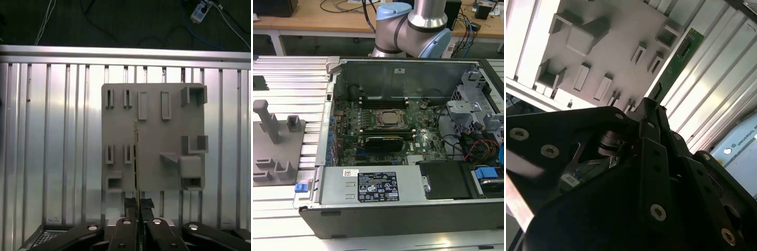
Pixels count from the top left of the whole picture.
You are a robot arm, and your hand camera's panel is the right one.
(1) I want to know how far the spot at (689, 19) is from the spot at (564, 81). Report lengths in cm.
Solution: Measured in 3D, the distance from the spot at (689, 19) to the spot at (564, 81) is 26.4cm.
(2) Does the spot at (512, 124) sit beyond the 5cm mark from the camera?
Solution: yes
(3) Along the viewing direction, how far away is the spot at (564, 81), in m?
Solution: The depth of the spot at (564, 81) is 0.420m.
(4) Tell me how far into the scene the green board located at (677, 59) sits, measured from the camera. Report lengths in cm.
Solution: Seen from the camera, the green board located at (677, 59) lies at a depth of 15.8cm.
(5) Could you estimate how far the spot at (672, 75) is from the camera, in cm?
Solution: The camera is separated from the spot at (672, 75) by 15.9cm.
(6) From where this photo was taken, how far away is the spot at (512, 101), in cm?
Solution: In camera coordinates, the spot at (512, 101) has a depth of 137.2cm.
